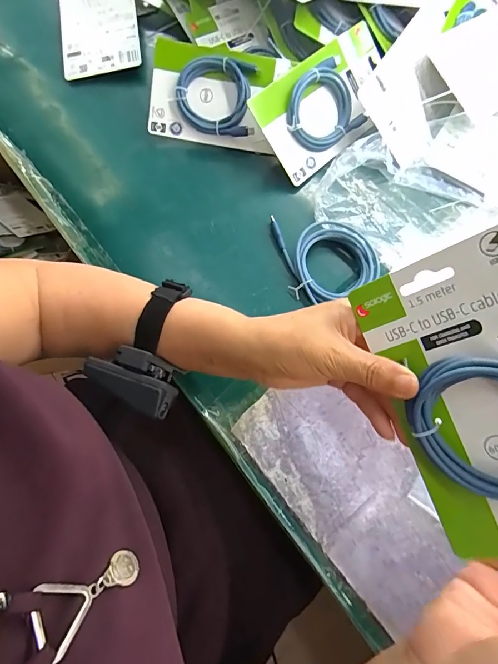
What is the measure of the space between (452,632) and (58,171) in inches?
21.89

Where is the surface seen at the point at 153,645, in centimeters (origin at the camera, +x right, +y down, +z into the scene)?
(-5.1, 16.6, 21.5)

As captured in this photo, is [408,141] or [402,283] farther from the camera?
[408,141]

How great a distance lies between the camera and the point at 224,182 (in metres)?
0.433

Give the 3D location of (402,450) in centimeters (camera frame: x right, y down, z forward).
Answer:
(13.4, 10.3, 34.0)

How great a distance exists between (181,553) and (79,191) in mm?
393

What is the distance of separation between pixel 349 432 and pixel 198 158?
0.344m

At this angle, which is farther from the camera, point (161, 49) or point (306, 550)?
point (161, 49)

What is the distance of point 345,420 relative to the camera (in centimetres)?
35.0

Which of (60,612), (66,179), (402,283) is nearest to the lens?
(60,612)

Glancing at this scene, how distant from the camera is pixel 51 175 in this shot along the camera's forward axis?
454mm

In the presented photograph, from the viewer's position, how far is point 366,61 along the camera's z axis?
43.3cm

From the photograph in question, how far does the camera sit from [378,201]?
41.8 cm

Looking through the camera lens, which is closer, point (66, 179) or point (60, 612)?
point (60, 612)

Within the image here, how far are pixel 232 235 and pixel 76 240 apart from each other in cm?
17.2

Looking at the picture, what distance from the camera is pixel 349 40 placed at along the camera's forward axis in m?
0.417

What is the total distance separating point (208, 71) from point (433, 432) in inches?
17.00

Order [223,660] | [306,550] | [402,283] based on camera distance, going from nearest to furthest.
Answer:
[402,283] → [306,550] → [223,660]

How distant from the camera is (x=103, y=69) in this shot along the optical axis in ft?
1.595

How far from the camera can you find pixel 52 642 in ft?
0.590

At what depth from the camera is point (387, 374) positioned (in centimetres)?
23.7

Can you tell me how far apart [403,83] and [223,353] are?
35.9 cm

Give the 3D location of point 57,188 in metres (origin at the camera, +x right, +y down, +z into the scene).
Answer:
(-0.221, -0.167, 0.449)
